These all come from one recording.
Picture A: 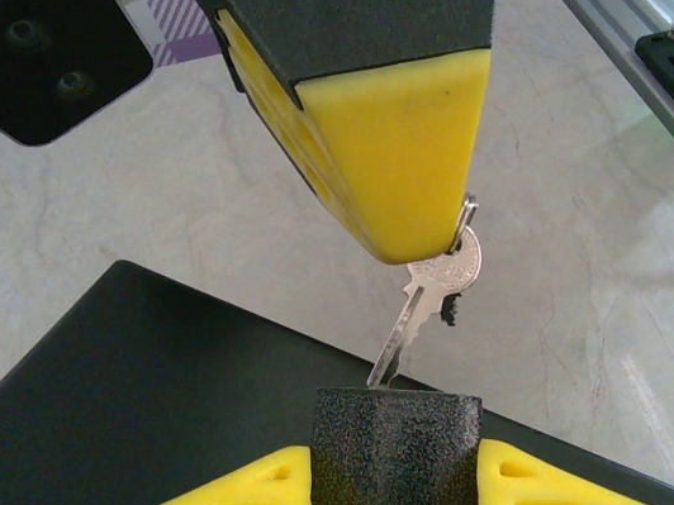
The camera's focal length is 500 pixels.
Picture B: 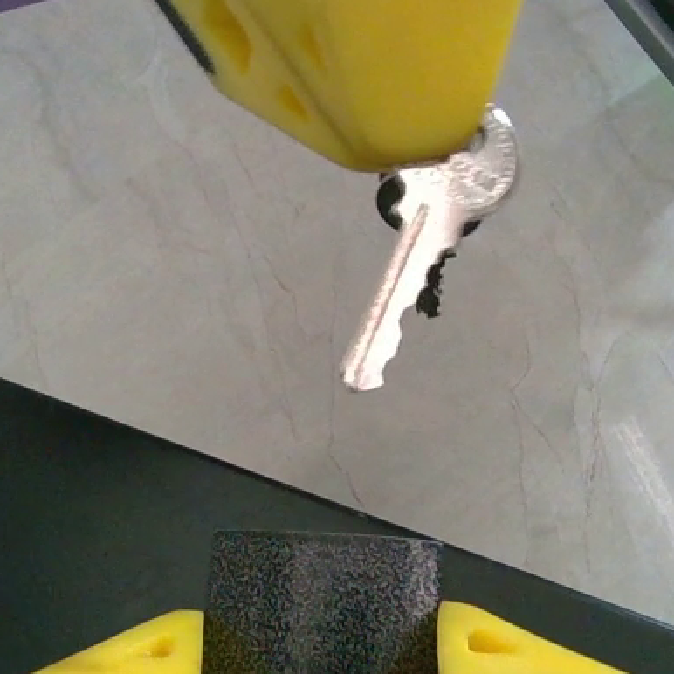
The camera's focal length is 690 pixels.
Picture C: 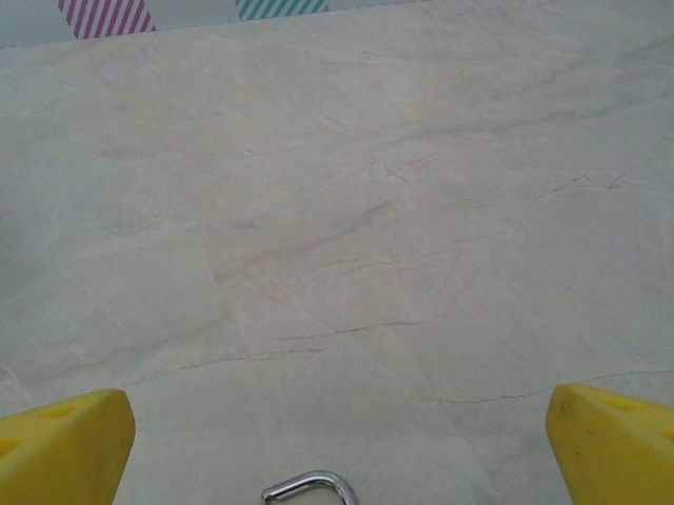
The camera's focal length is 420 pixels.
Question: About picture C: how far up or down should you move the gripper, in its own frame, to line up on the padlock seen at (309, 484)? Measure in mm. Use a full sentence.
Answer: In the gripper's frame, the padlock seen at (309, 484) sits relative to its pointing line, up or down, at 59 mm down.

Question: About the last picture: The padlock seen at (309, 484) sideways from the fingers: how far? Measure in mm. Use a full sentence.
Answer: Relative to the jaws, the side-to-side position of the padlock seen at (309, 484) is 9 mm left.

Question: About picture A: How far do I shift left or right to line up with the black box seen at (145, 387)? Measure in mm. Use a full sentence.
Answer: The left/right displacement of the black box seen at (145, 387) relative to the tool tip is 62 mm left.

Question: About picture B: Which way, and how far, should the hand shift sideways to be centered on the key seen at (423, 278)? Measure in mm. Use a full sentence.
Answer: The horizontal offset in the image from the tool tip to the key seen at (423, 278) is 12 mm right.

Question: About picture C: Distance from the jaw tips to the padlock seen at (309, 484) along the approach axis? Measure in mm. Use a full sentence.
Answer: The axial distance from the jaws to the padlock seen at (309, 484) is 22 mm.

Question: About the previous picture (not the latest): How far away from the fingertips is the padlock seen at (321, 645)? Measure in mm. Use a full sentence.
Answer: The distance from the fingertips to the padlock seen at (321, 645) is 10 mm.

